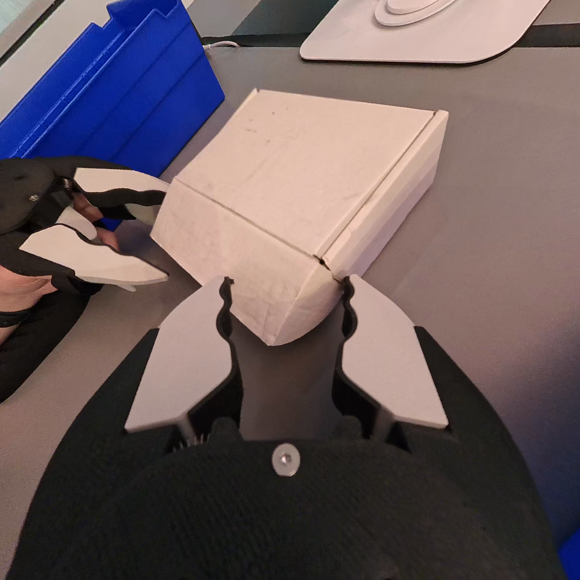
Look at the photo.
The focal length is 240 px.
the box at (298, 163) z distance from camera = 149 millimeters
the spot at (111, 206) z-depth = 210 millimeters
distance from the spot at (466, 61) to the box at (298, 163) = 182 millimeters
